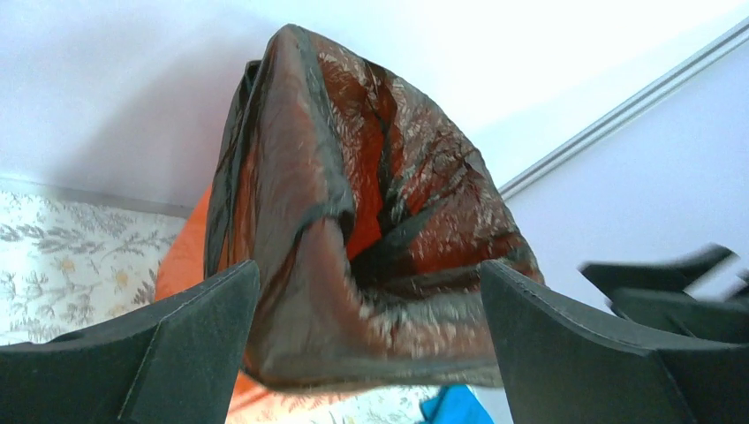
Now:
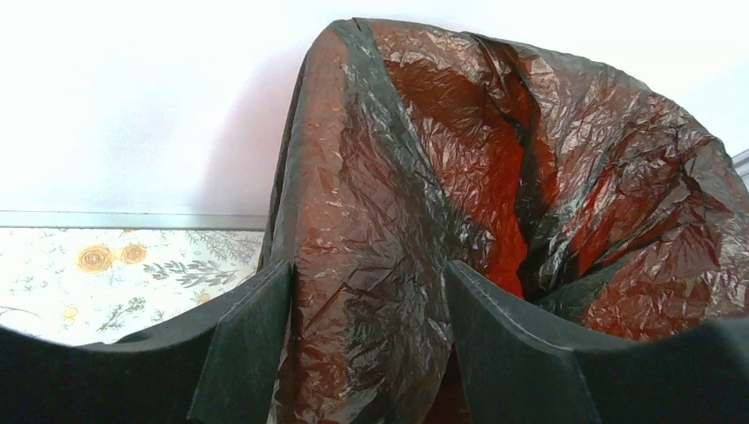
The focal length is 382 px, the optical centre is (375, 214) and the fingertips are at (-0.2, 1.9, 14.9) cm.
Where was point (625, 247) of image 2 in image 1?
[437, 197]
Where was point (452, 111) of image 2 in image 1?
[345, 101]
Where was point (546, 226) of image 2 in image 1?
[396, 182]
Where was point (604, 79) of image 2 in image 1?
[426, 102]
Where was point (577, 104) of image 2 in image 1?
[414, 111]
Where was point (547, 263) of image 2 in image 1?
[396, 206]
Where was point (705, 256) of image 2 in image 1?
[474, 199]
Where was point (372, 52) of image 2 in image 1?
[312, 49]
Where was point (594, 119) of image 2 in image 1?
[422, 123]
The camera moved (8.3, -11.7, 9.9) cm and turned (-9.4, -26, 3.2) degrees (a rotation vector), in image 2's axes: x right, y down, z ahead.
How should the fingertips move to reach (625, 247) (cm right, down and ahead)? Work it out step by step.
Match in image 1: (437, 197)
Lens distortion: small
Without the rotation = (437, 197) rotated by (9.4, 26, -3.2) degrees = (646, 112)
Shift in y = 112 - 247 = -135 px
Pixels from centre = 112 - 214 = -102 px
Depth = (focal length * move down - pixels from centre * move ahead) / shift = (382 * (-11.7) - (-102) * 9.9) / (-135) = (-4469.4 - (-1009.8)) / (-135) = -3459.6 / (-135) = 25.6 cm
Right of the camera: about 17.0 cm
Down from the camera: about 2.2 cm
From the fingertips = (right, down, depth) - fingertips = (17.0, 2.2, 25.6) - (-0.2, 1.9, 14.9) = (17.2, 0.3, 10.7) cm
If I closed now, would that point be between the fingertips? no
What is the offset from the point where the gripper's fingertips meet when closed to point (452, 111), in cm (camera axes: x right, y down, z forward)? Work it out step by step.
Match in image 1: (345, 101)
Lens distortion: small
Without the rotation = (345, 101) rotated by (9.4, 26, -3.2) degrees = (521, 14)
Shift in y = 14 - 111 = -97 px
Pixels from centre = 14 - 214 = -200 px
Depth = (focal length * move down - pixels from centre * move ahead) / shift = (382 * (-11.7) - (-200) * 9.9) / (-97) = (-4469.4 - (-1980)) / (-97) = -2489.4 / (-97) = 25.7 cm
Right of the camera = (x - centre x) * depth / focal length = (452 - 375) * 25.7 / 382 = 5.2 cm
Down from the camera = (y - centre y) * depth / focal length = (111 - 214) * 25.7 / 382 = -6.9 cm
From the fingertips = (right, down, depth) - fingertips = (5.2, -6.9, 25.7) - (-0.2, 1.9, 14.9) = (5.4, -8.8, 10.8) cm
If I closed now, would that point be between the fingertips? no
